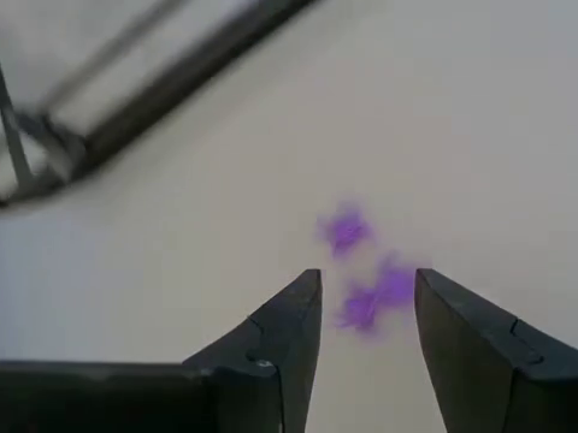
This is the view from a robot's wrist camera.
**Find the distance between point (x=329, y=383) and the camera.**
Close to 19.1 centimeters.

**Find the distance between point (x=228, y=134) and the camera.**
Close to 24.3 centimeters.

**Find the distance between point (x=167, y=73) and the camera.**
Close to 25.3 centimeters.

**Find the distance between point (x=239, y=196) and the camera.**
Close to 23.1 centimeters.

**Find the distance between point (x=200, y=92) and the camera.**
Close to 25.7 centimeters.

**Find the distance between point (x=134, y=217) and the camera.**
Close to 25.6 centimeters.

